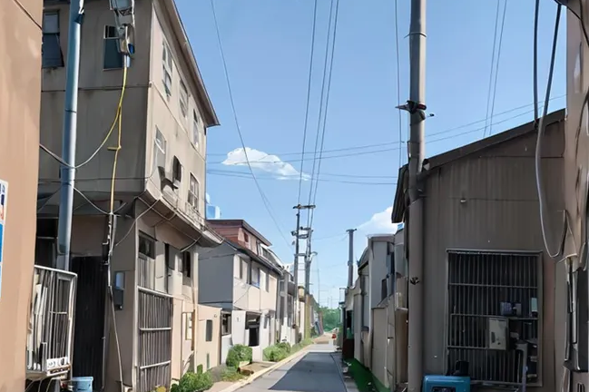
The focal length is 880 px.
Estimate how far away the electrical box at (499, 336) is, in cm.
989.1
